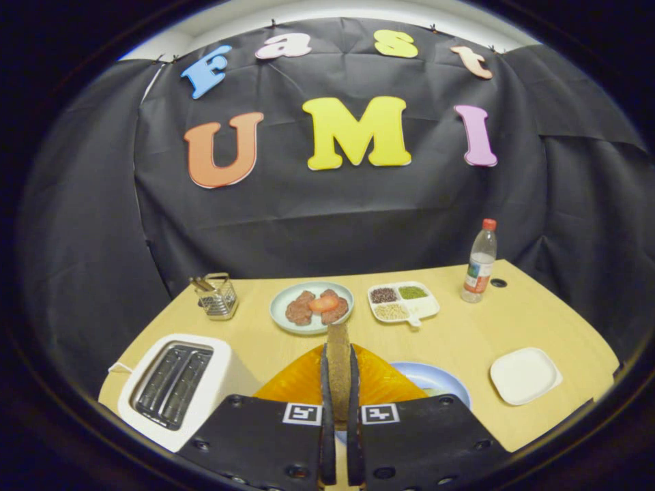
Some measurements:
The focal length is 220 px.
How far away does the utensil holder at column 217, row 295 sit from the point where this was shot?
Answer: 45.7 centimetres
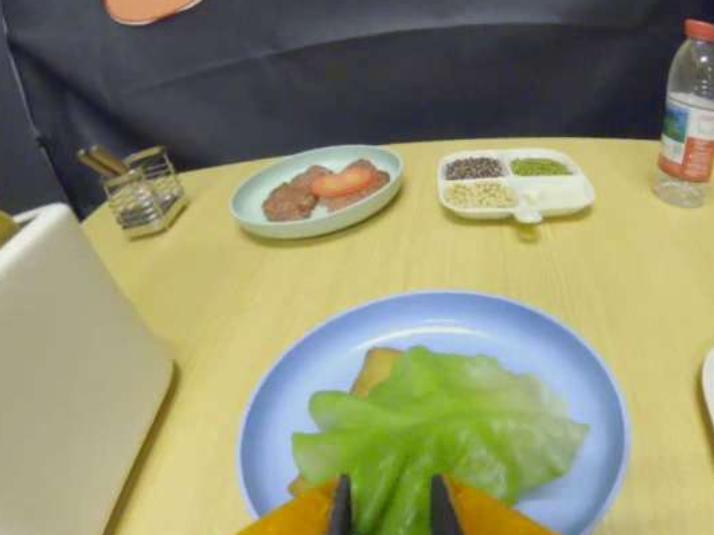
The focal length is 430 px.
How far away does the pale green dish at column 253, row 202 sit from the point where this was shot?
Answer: 51.6 centimetres
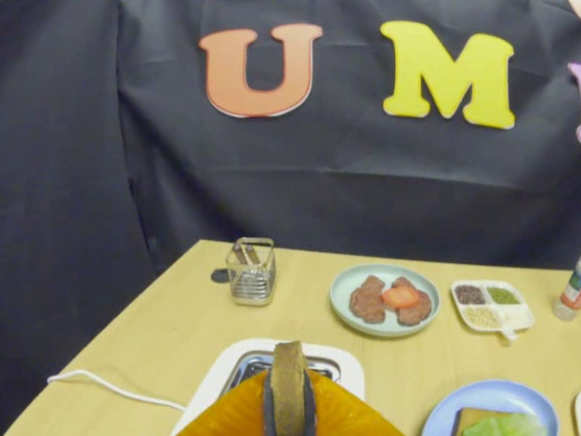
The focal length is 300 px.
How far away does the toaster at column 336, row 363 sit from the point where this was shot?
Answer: 20.1 centimetres
